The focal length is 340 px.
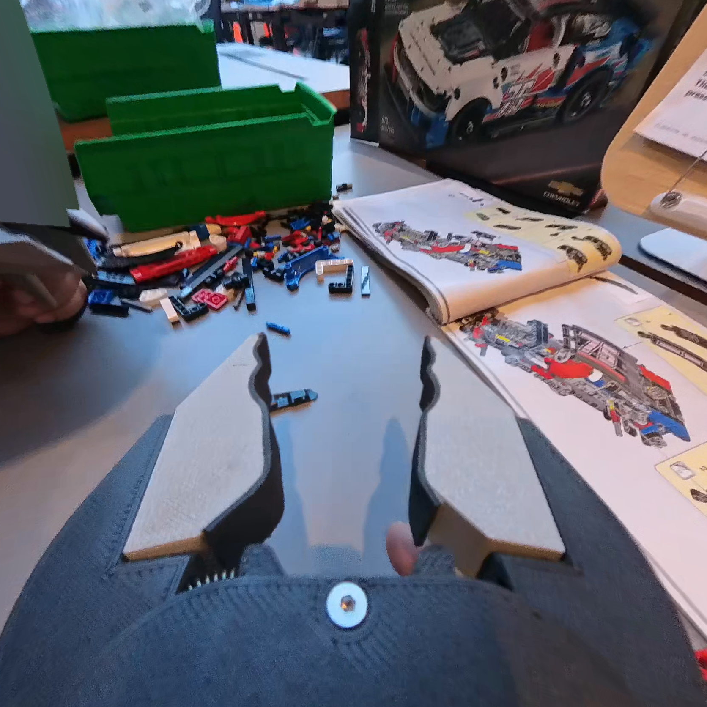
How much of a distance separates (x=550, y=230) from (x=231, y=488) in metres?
0.384

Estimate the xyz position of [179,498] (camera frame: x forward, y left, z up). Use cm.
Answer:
(6.7, 3.5, -3.0)

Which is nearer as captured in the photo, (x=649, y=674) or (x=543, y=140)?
(x=649, y=674)

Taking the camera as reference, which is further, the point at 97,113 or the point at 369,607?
the point at 97,113

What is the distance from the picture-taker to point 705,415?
228mm

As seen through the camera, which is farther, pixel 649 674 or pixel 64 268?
pixel 64 268

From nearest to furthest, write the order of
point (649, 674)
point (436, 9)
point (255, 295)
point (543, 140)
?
point (649, 674)
point (255, 295)
point (543, 140)
point (436, 9)

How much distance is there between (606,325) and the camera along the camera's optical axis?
28.7 cm

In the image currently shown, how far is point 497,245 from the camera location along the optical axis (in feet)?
1.136

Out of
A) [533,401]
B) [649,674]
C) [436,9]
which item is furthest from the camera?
[436,9]

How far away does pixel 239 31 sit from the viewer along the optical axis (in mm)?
3938

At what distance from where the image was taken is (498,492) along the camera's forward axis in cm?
7.0

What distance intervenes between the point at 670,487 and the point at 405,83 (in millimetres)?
613

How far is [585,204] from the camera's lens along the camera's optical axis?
1.401 feet

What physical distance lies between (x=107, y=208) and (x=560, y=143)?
1.761 ft

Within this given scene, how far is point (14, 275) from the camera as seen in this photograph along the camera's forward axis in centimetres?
21.0

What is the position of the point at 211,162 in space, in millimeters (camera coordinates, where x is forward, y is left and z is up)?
(402, 165, 219)

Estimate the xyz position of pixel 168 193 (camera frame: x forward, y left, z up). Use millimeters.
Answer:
(410, 220, 189)

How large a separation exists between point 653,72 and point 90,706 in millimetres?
528

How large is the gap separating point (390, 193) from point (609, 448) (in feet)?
1.358

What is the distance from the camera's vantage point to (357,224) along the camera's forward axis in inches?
15.75

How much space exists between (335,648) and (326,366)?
0.228 meters

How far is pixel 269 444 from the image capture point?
0.264 feet
